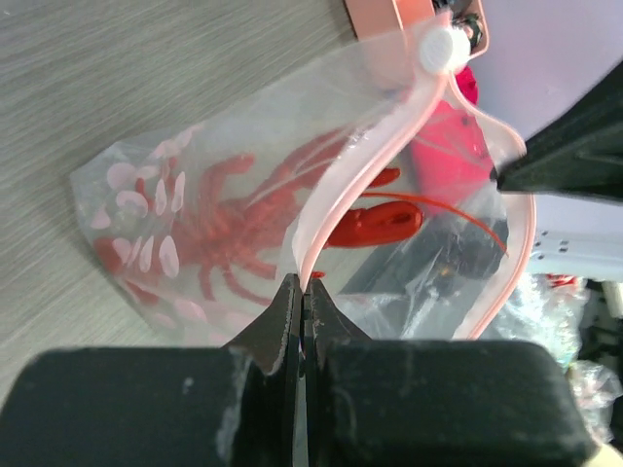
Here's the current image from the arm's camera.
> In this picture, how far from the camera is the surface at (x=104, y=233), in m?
0.35 m
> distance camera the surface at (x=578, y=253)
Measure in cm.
47 cm
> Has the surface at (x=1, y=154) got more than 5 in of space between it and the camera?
yes
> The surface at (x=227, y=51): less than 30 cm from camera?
no
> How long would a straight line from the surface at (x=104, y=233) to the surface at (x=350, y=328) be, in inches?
13 in
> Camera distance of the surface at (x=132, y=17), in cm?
37 cm
